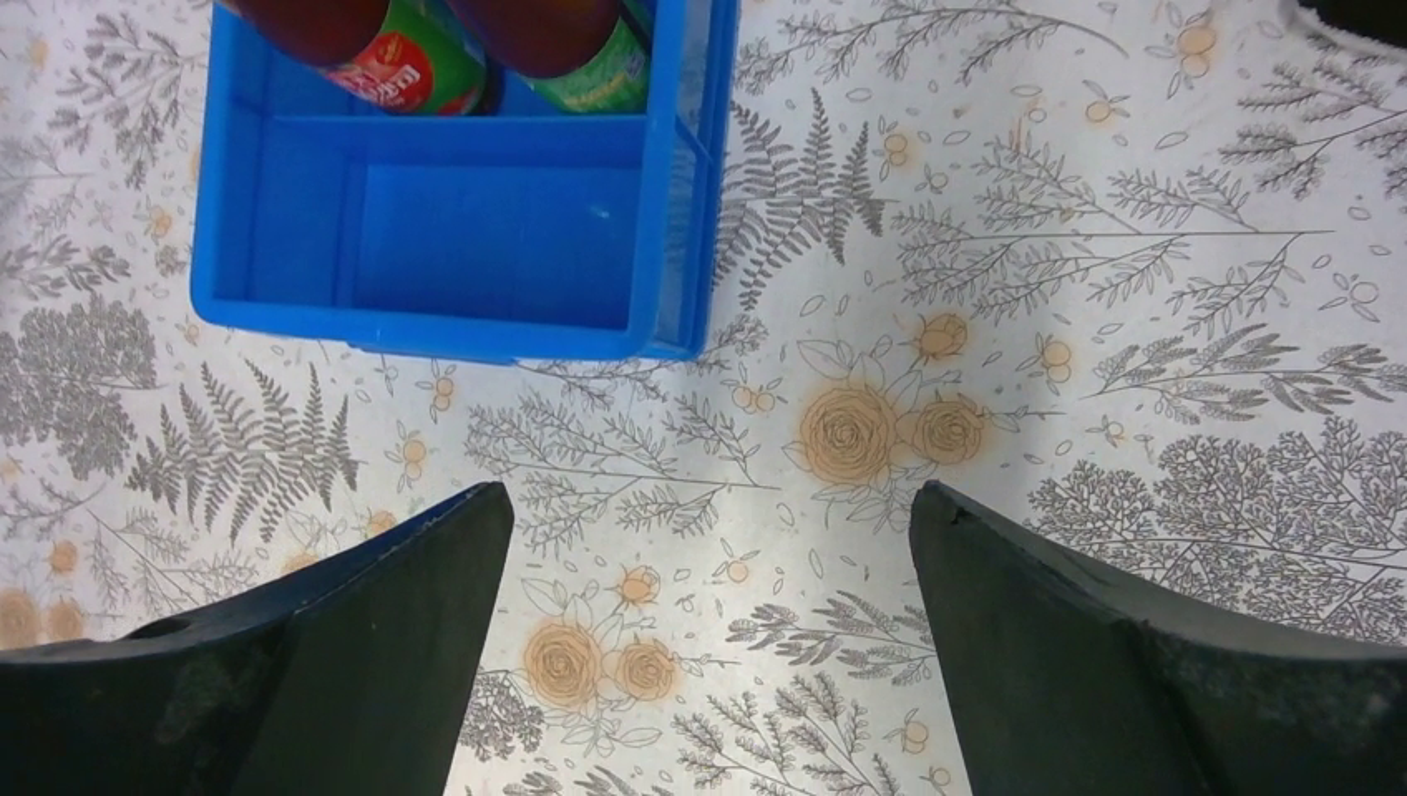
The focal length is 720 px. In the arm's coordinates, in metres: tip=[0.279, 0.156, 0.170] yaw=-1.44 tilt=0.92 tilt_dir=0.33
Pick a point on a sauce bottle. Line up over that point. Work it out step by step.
Sauce bottle: pixel (573, 42)
Spot straight below the gripper: (808, 456)
Offset right in the image ~ -0.062 m
Offset up in the image ~ 0.139 m
Image right, in the arm's axes = (cos(yaw), sin(yaw)) = (cos(-1.44), sin(-1.44)) = (0.130, -0.991)
Image up, in the arm's axes = (-sin(yaw), cos(yaw)) = (0.991, 0.130)
Move = offset right * image right + offset up * image up = -0.062 * (0.130, -0.991) + 0.139 * (0.991, 0.130) = (0.130, 0.080) m
Target = tip + move = (0.279, 0.156) + (0.130, 0.080) = (0.409, 0.236) m
Length of the move = sqrt(0.130**2 + 0.080**2) = 0.153 m
Lined up already (within 0.02 m)? 0.153 >= 0.02, so no
